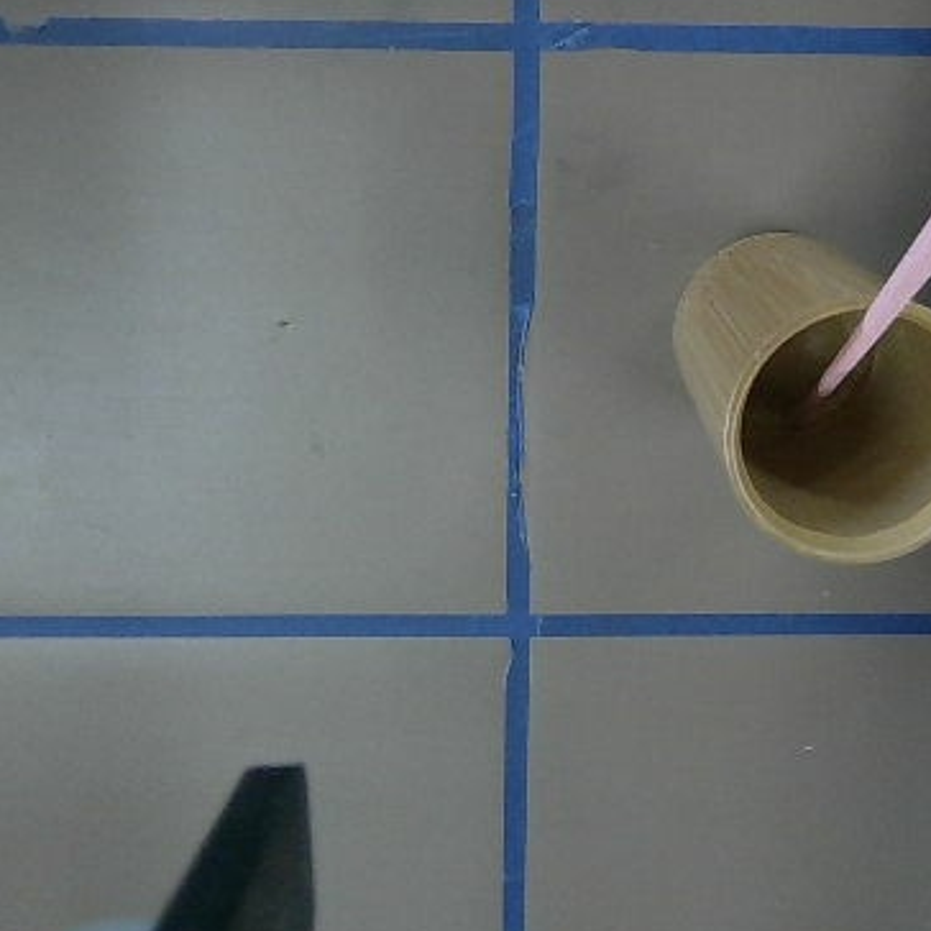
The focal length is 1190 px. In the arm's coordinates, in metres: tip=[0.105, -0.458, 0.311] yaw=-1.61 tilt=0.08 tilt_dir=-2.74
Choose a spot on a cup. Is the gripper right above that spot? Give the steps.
Cup: at (852, 487)
Where the gripper would land: (578, 354)
Error right in the image ≈ 0.087 m
Error up in the image ≈ -0.032 m
Image right, in the arm's axes = (cos(yaw), sin(yaw)) = (cos(-1.61), sin(-1.61)) = (-0.039, -0.999)
Image up, in the arm's axes = (-sin(yaw), cos(yaw)) = (0.999, -0.039)
Move = error right × image right + error up × image up = 0.087 × (-0.039, -0.999) + (-0.032) × (0.999, -0.039) = (-0.035, -0.086) m
Target = tip + move = (0.105, -0.458) + (-0.035, -0.086) = (0.070, -0.544) m
Length of the move = √((-0.035)² + (-0.086)²) = 0.093 m
Lined up (within 0.02 m)? 0.093 ≥ 0.02, so no
